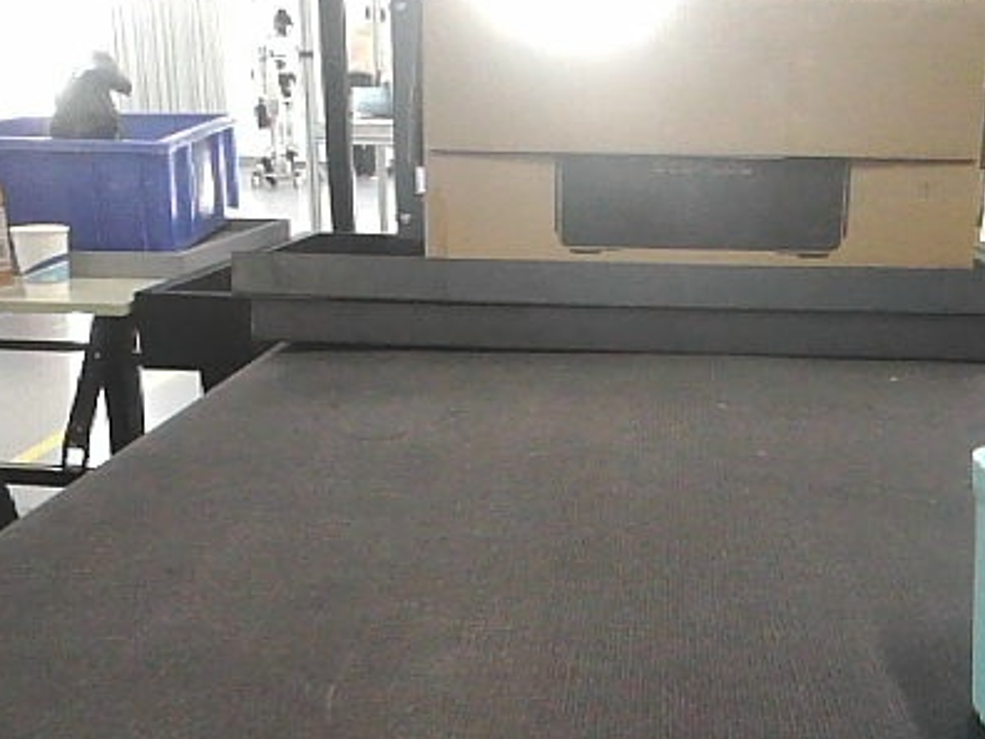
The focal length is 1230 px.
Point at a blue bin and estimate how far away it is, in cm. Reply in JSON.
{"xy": [157, 190], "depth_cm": 152.6}
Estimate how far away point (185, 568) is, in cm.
59.3
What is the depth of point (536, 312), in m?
1.005
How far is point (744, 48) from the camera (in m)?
0.961
